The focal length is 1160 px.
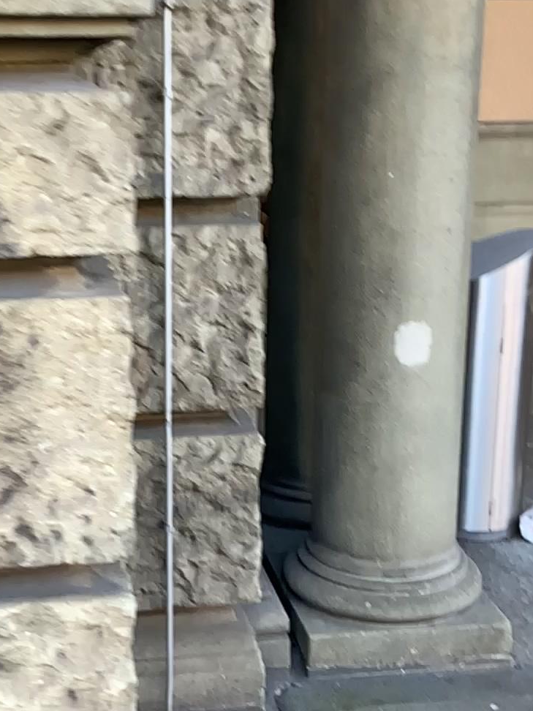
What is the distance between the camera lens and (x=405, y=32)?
114 inches

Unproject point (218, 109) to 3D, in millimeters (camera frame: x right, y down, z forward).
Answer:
(-108, -552, 2603)

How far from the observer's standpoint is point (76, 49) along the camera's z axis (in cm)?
173

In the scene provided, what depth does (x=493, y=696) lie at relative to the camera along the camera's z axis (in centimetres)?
305

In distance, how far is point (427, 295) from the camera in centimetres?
306

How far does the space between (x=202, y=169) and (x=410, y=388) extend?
885mm

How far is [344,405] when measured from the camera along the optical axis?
10.4ft

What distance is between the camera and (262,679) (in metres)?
3.05

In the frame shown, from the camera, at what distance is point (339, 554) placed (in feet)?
10.9

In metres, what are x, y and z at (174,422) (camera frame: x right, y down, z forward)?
(-0.22, 0.16, 2.74)

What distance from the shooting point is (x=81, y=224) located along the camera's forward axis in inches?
68.7

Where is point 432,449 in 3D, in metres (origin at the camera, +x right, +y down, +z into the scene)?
(0.45, 0.25, 3.18)

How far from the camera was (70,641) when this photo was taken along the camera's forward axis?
74.9 inches
